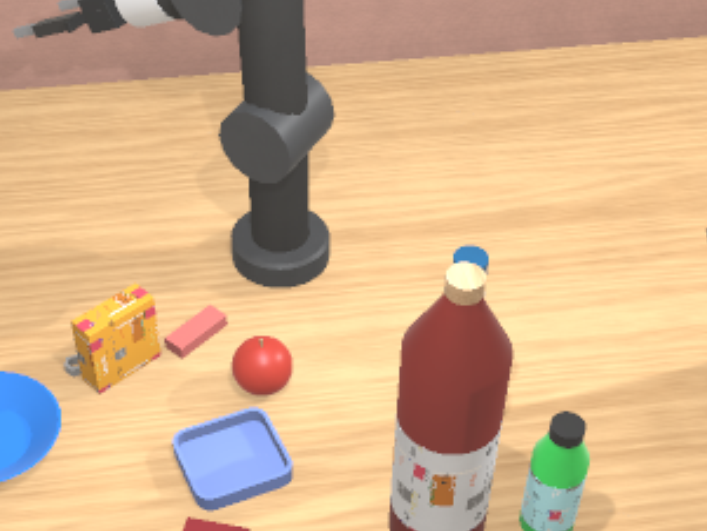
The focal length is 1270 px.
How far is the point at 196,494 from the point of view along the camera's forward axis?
3.773ft

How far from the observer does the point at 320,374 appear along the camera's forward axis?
1284mm

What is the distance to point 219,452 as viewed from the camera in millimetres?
1203

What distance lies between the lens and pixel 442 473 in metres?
1.030

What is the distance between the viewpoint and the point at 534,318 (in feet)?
4.430
